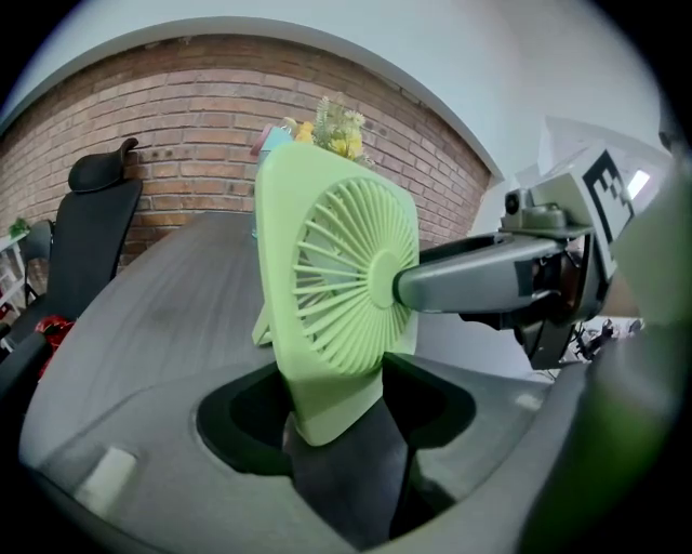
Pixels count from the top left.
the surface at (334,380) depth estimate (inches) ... 2.8
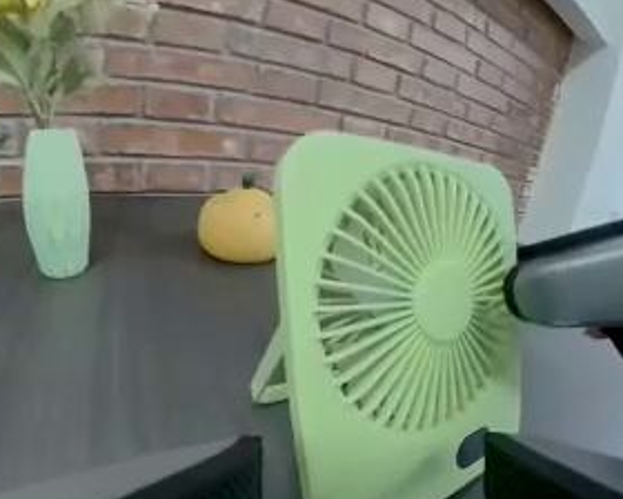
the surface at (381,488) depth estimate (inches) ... 4.4
